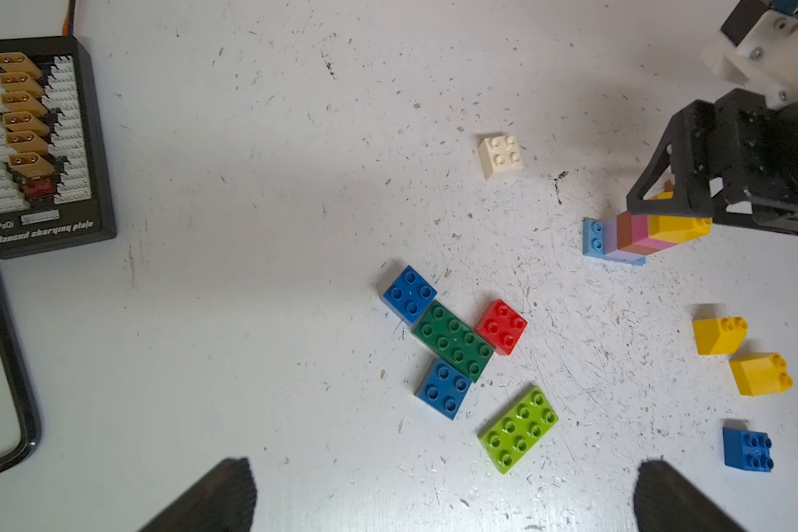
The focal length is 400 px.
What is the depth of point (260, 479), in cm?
27.4
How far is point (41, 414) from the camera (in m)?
0.252
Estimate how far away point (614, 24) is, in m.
0.457
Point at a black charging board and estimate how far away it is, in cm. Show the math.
Position in the image: (48, 213)
Edges: (25, 38), (48, 250)
Size in the image = sqrt((48 - 25)**2 + (250 - 38)**2) = 213 px
True size ~ 14.6 cm
Depth = focal length * true size / size in the image = 400 * 14.6 / 213 = 27.4 cm
